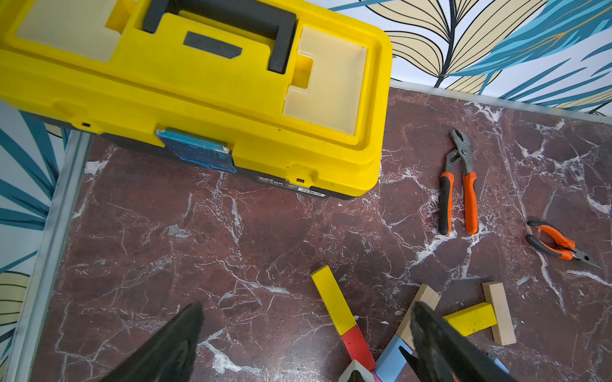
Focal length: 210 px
The arm's lateral step to align the jaws with the short red block near [353, 338] is 0.072 metres right.
With the gripper as reference, the black handle near [253, 16] sits to the left.
Aligning the TCP with the yellow bar near [334, 301] requires a shift to the right.
In the eye-in-hand camera, the up/down gap between the gripper's aim and the black handle near [253, 16] is 0.134 metres up.
Ignoring sideways offset, the yellow toolbox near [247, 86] is ahead of the fingertips along the approach axis by 0.144 metres.
From the lens, the black handle near [253, 16] is about 0.204 metres away.
Taken left-right from the claw, the yellow toolbox is located 0.051 metres left.
